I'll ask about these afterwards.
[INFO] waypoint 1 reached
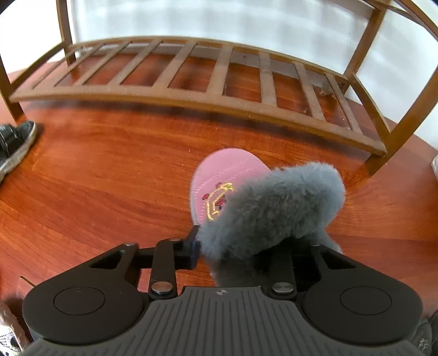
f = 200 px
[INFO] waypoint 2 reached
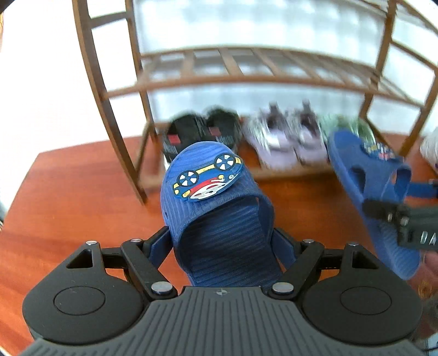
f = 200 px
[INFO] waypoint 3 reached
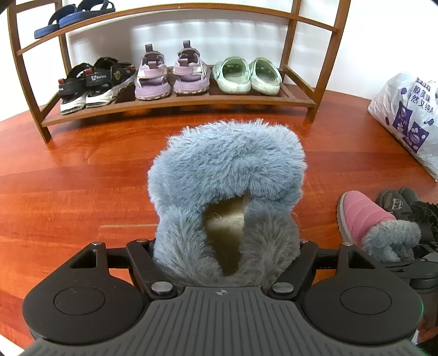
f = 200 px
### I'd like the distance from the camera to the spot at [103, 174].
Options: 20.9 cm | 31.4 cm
31.4 cm

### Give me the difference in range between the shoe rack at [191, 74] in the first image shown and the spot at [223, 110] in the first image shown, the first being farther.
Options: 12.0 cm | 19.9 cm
12.0 cm

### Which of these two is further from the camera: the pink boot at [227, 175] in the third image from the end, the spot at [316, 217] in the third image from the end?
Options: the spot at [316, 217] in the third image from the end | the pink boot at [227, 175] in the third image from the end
the pink boot at [227, 175] in the third image from the end

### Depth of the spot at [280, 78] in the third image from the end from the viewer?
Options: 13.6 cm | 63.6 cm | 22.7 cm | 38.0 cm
38.0 cm

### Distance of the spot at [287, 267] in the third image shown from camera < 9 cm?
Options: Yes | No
Yes

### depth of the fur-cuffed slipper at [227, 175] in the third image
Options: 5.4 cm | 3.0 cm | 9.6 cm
9.6 cm

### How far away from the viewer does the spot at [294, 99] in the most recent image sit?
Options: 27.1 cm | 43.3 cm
43.3 cm

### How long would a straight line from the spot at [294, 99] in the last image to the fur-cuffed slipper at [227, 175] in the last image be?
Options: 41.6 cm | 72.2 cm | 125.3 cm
41.6 cm

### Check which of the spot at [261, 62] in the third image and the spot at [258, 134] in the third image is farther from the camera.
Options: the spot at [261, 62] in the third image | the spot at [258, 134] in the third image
the spot at [261, 62] in the third image

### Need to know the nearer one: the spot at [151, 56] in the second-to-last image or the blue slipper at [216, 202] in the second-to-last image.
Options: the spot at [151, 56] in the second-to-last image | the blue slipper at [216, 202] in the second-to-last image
the blue slipper at [216, 202] in the second-to-last image

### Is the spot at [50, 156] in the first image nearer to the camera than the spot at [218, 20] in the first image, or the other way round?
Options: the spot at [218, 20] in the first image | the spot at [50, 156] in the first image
the spot at [50, 156] in the first image

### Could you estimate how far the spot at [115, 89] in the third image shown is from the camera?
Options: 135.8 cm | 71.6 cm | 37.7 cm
37.7 cm

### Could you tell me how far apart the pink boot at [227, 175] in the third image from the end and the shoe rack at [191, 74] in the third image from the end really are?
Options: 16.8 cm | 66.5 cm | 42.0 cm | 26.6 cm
26.6 cm

